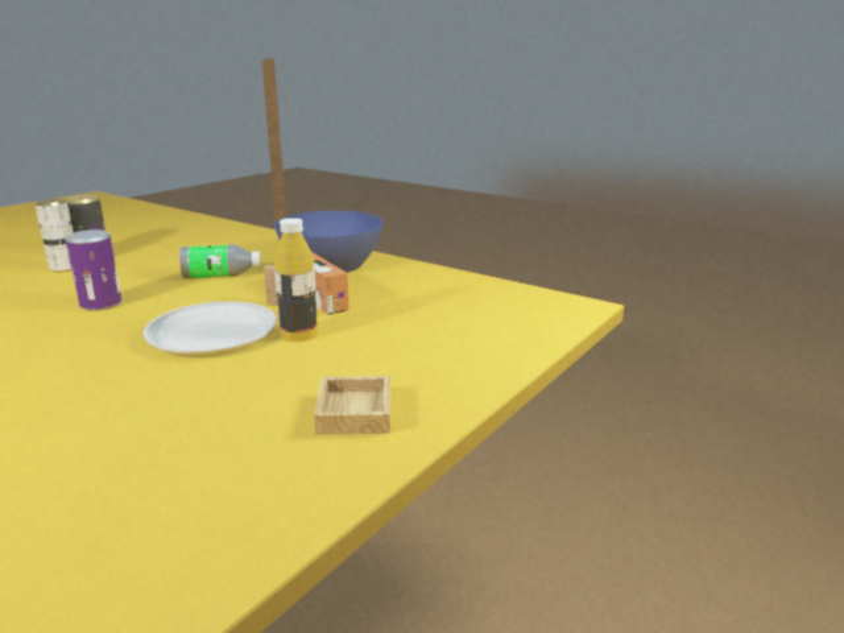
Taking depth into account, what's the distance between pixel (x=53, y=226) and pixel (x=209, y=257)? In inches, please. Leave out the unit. 12.2
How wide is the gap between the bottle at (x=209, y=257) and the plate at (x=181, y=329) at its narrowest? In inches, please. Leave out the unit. 6.1
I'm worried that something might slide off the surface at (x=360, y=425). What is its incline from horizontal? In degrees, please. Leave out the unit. 90
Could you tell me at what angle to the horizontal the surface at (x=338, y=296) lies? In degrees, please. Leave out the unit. 90
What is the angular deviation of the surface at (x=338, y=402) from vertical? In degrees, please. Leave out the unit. 90
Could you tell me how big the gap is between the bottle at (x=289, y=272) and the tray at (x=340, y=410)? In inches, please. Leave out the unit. 6.7
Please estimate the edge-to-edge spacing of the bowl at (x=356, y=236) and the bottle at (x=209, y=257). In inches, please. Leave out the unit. 1.7
